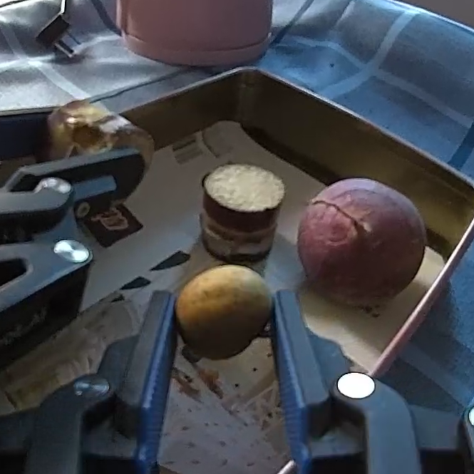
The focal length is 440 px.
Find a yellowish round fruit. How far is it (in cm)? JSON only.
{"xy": [222, 308], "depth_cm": 10.5}
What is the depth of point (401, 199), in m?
0.16
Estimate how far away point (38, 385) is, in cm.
13.4
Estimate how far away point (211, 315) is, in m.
0.10
